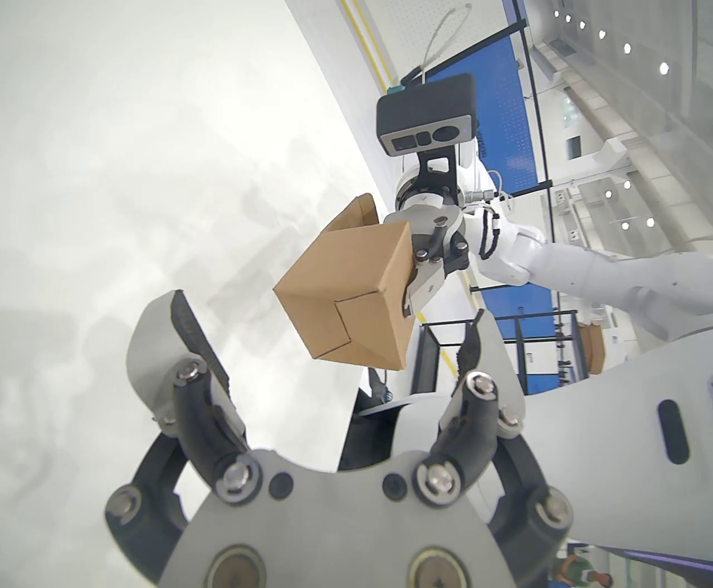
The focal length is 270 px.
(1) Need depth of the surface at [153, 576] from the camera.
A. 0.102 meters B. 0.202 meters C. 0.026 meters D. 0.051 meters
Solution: D
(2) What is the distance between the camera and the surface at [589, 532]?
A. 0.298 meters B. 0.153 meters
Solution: A
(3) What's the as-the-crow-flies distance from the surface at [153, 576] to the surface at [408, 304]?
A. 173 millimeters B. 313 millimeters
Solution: A
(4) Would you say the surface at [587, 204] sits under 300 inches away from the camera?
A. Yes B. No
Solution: A
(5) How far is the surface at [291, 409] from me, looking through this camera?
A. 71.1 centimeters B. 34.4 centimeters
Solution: B
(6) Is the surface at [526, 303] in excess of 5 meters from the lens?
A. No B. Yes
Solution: A
